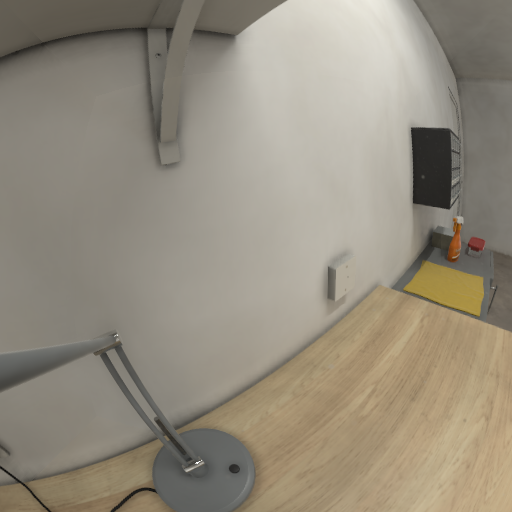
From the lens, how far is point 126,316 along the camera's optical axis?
0.837 ft

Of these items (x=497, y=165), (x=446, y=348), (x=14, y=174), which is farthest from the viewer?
(x=497, y=165)

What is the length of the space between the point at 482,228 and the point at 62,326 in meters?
4.309

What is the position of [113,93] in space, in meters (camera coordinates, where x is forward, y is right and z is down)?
(0.181, -0.155, -0.177)

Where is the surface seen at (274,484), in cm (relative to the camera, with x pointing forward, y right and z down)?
(23.3, 2.8, 34.0)

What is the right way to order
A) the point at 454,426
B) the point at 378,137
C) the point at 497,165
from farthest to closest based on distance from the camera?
the point at 497,165, the point at 378,137, the point at 454,426

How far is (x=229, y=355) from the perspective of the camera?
1.227ft

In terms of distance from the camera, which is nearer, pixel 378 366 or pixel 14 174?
pixel 14 174

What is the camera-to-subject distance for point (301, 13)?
0.920 ft

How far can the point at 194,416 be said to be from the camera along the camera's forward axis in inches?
14.17

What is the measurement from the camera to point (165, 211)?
10.18 inches

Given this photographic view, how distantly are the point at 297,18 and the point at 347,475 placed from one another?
30.81 inches

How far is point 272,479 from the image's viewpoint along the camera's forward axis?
0.242m

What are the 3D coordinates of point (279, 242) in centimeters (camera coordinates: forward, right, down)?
(38.0, 3.8, -2.2)

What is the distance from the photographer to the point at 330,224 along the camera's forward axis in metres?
0.455

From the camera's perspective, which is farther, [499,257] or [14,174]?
[499,257]

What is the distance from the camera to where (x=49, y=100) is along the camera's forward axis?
5.47 inches

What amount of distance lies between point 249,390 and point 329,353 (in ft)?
0.638

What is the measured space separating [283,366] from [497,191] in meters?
3.935

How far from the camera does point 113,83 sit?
0.579 ft

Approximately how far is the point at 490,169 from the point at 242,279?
3.976 meters

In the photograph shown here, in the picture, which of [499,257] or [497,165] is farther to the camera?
[499,257]

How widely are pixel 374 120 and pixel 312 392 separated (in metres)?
0.653
